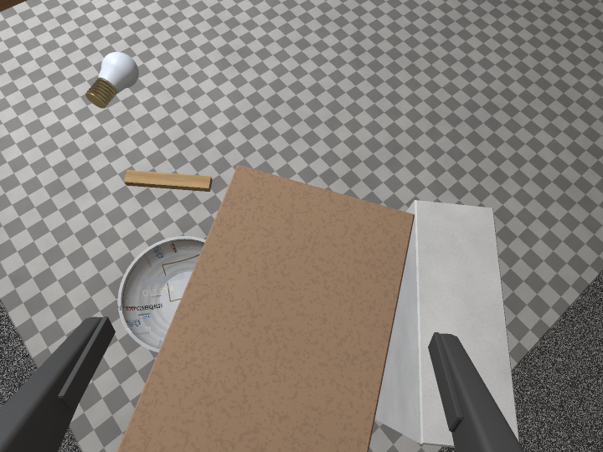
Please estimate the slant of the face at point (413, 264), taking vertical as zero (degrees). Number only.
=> 2
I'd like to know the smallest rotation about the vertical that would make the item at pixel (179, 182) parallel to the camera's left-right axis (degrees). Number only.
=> 4
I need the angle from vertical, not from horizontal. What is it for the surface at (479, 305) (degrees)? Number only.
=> 90
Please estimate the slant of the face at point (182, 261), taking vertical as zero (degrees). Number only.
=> 56
